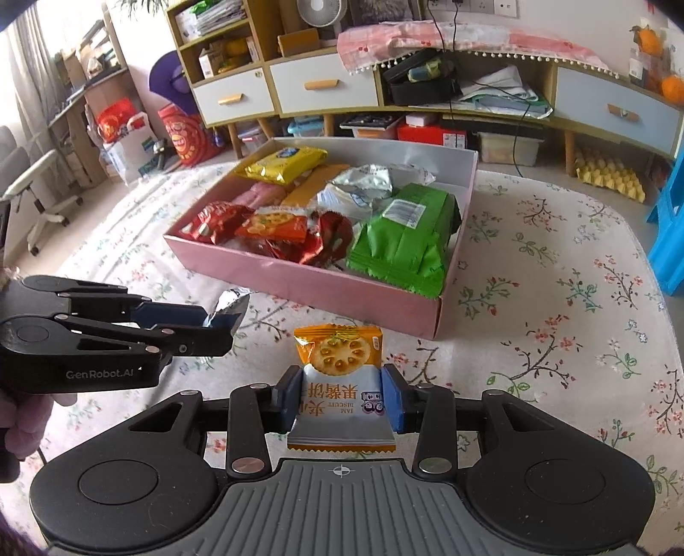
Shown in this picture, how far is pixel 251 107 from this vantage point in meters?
1.020

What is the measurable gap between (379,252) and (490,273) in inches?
4.15

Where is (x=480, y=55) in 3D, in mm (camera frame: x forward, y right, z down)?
(649, 387, -675)

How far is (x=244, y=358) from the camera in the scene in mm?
218

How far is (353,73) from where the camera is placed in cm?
81.2

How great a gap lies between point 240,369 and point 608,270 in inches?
12.22

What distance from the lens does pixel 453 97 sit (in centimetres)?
77.9

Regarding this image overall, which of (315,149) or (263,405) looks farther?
(315,149)

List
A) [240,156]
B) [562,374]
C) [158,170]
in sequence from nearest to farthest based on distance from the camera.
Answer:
1. [562,374]
2. [240,156]
3. [158,170]

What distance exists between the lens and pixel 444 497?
4.7 cm

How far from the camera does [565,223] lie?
251 mm

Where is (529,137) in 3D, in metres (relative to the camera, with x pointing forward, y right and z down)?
(0.770, 0.573, -0.481)

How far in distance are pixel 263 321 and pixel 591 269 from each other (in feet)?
0.905

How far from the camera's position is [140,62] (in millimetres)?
1162

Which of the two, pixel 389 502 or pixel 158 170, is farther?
pixel 158 170

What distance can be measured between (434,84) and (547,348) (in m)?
0.872

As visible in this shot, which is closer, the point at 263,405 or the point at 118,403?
the point at 263,405

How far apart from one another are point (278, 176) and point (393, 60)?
0.764 meters

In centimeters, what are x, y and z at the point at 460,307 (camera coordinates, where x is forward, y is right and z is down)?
(21.5, 8.3, 0.9)

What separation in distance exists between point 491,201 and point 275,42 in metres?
1.053

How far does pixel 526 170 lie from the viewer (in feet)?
2.795

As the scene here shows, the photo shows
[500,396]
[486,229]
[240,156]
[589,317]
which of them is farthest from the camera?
[240,156]

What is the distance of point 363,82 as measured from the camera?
0.829 metres
